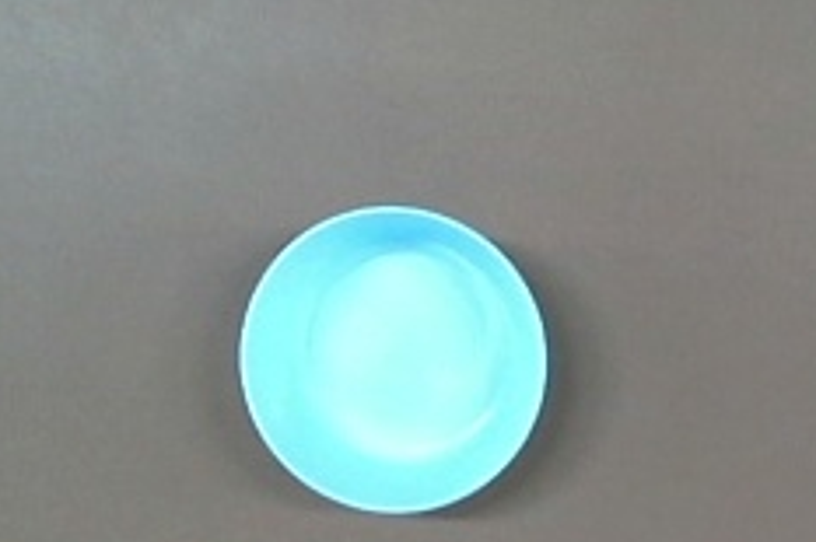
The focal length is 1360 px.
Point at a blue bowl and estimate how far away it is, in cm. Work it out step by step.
Pixel: (393, 333)
Opposite edges: (239, 360), (544, 360)
Span in pixels = 544 - 239 = 305 px
Actual span ≈ 12.3 cm
Depth = focal length × actual span / span in pixels = 1360 × 12.3 / 305 = 54.8 cm
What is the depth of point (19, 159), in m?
0.565
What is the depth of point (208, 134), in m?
0.562
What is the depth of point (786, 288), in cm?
56.3
